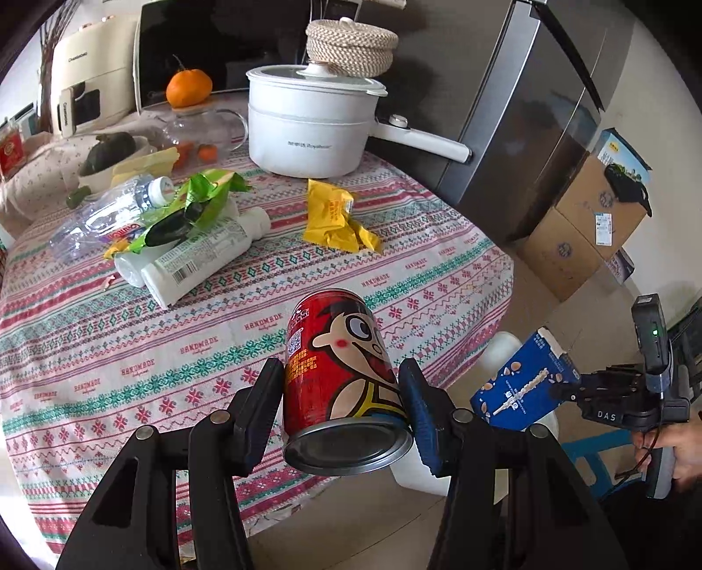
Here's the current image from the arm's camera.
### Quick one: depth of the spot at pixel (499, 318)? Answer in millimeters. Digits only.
328

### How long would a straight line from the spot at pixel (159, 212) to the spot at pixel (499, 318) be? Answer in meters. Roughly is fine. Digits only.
0.43

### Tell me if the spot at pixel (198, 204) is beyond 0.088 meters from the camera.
Yep.

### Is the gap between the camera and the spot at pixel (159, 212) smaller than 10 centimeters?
Nope.

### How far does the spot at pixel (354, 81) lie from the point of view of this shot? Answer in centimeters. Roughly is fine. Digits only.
34

